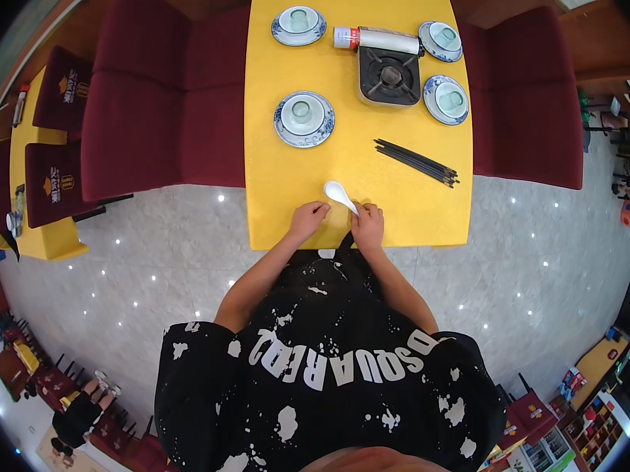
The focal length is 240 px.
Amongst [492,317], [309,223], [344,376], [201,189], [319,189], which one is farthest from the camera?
[492,317]

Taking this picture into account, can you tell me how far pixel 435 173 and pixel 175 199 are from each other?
1508 mm

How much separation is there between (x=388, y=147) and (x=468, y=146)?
278 mm

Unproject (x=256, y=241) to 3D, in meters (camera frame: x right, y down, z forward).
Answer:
(-0.166, 0.016, 0.687)

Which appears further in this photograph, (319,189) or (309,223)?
(319,189)

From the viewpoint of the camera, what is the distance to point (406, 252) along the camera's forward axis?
1.490m

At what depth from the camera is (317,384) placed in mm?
223

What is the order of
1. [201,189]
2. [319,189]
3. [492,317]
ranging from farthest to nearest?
1. [492,317]
2. [201,189]
3. [319,189]

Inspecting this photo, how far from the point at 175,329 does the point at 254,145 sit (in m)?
0.512

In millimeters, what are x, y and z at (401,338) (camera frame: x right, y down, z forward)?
(120, 144, 303)

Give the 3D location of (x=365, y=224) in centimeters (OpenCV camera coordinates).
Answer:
(12.6, -2.8, 59.7)

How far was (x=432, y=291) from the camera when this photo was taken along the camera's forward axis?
5.231 feet

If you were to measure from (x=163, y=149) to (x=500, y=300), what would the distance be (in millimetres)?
2561

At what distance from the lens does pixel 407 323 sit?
1.114 feet

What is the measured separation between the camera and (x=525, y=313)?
1.714 m

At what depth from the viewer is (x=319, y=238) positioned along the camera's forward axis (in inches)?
27.41

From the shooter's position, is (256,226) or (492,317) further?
(492,317)

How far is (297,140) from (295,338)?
1.646ft

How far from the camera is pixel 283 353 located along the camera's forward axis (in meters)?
0.259

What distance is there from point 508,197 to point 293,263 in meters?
1.694

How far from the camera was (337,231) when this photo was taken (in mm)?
692

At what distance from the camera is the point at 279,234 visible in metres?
0.678

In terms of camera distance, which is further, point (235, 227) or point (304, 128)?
point (235, 227)
